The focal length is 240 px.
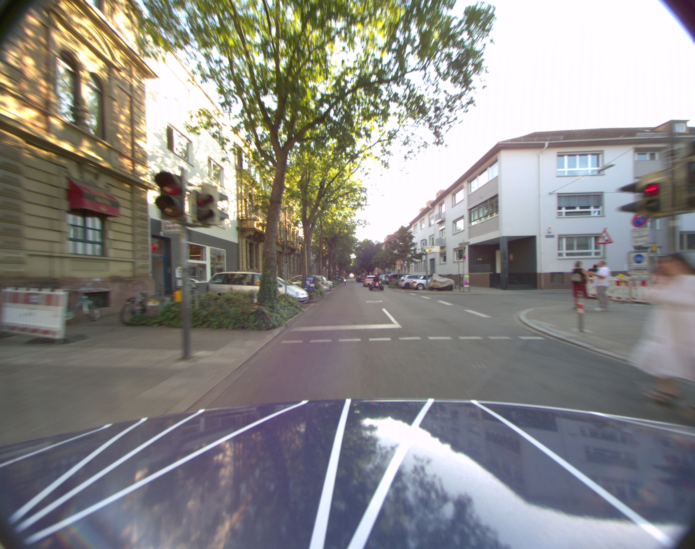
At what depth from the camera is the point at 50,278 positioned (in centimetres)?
687

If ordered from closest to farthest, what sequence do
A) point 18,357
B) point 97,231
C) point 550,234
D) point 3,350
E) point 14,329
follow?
point 18,357 → point 3,350 → point 14,329 → point 97,231 → point 550,234

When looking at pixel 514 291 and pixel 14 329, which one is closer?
pixel 14 329

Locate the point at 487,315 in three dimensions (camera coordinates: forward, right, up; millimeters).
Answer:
(9581, 5441, -1493)

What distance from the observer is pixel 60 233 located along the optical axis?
23.3ft

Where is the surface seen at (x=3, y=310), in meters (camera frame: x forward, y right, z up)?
(5.53, -7.84, -0.76)

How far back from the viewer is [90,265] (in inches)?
313

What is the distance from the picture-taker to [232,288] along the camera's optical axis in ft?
35.6

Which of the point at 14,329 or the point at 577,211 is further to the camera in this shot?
the point at 577,211

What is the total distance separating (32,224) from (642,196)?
1376 cm

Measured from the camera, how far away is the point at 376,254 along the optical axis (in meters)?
60.8

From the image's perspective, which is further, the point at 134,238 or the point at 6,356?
the point at 134,238

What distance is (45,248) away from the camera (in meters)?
6.79

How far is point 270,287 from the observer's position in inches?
310

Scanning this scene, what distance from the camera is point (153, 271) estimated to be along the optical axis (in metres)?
11.9

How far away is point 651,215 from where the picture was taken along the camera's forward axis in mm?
4113

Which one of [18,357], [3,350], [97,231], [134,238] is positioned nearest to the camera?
[18,357]

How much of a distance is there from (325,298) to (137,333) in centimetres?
1164

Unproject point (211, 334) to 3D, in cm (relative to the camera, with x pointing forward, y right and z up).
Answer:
(649, -366, -153)

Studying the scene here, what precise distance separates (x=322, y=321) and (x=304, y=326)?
851 mm

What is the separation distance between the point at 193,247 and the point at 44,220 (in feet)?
24.6

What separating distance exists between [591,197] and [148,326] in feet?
88.1

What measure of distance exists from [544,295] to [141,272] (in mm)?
23646
